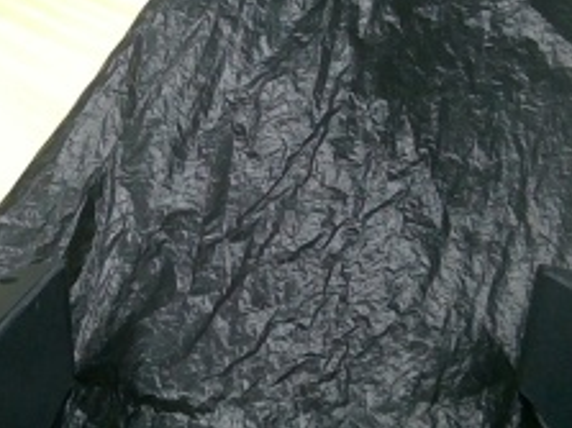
How far from the camera would you say the spot at pixel 157,326 is?

The camera is 4.2 inches from the spot at pixel 157,326.

Depth of the spot at pixel 501,178 minus depth of the spot at pixel 437,365?

Roughly 0.9 inches.

From the camera, how far is the spot at pixel 8,201?

Estimated at 4.6 inches.

Am I right that the spot at pixel 462,32 is closer to the camera than the spot at pixel 221,165, or not?

no

Depth estimate for the spot at pixel 378,162, please.

5.1 inches from the camera.

